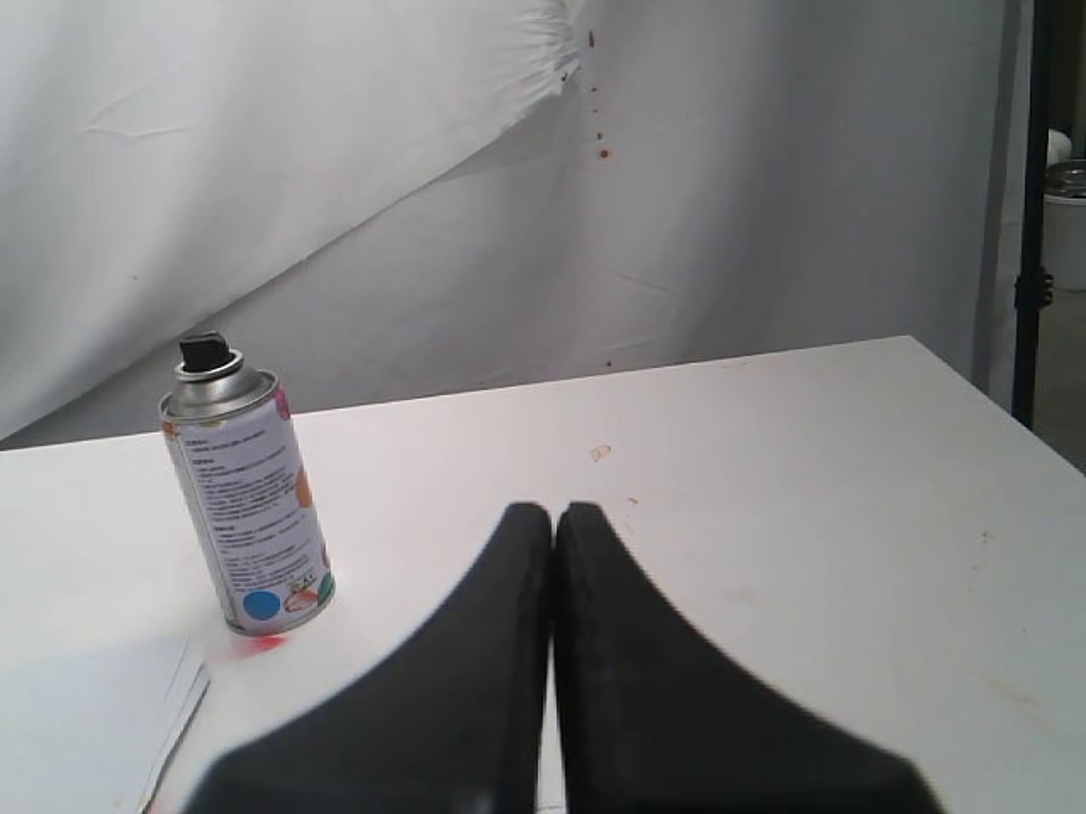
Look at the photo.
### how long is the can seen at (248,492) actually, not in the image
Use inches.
6.4 in.

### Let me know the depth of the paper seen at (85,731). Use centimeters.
39.8 cm.

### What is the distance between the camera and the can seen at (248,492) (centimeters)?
41.6 cm.

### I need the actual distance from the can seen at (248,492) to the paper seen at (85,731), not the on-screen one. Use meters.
0.131 m.

